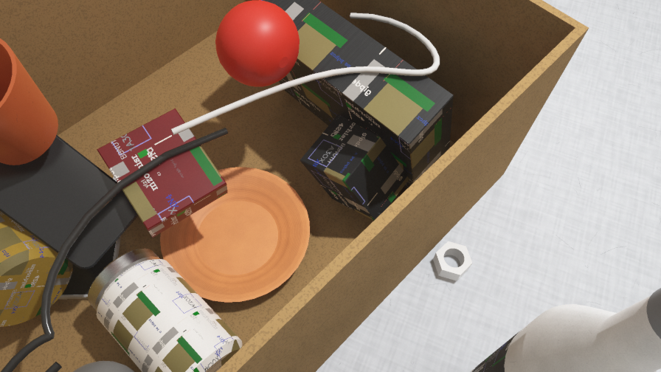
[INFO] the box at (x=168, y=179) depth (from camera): 46.8 cm
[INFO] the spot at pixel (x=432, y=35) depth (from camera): 54.2 cm
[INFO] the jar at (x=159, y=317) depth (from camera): 44.3 cm
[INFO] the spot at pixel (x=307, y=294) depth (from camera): 31.0 cm
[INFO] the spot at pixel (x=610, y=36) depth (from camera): 72.6 cm
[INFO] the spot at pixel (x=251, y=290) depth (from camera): 51.8 cm
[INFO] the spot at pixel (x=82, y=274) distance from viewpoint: 53.0 cm
